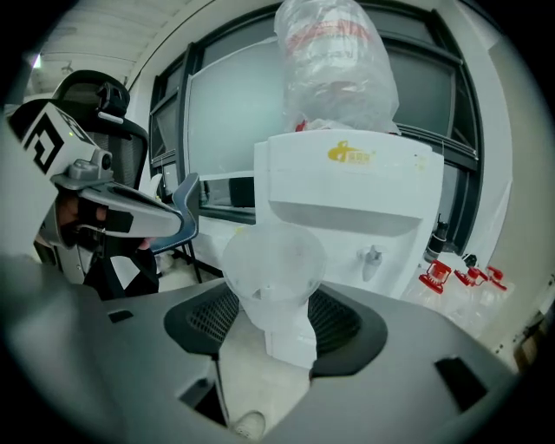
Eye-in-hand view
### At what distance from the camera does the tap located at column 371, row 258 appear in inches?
~6.2 in

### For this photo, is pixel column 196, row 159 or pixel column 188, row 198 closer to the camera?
Pixel column 188, row 198

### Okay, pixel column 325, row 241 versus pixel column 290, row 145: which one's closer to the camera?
Pixel column 290, row 145

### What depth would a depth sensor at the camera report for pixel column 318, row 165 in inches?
~6.5 in

